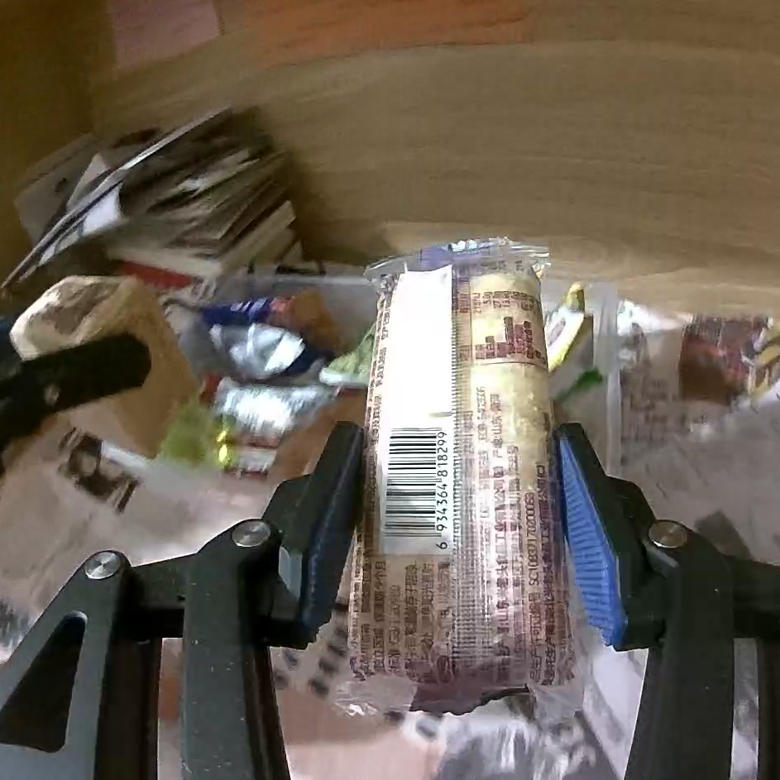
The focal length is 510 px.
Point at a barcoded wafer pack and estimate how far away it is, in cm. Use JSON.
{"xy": [461, 588], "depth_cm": 8.9}
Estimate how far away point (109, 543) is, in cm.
24.1
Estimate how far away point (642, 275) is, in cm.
35.3
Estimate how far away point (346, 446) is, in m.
0.104
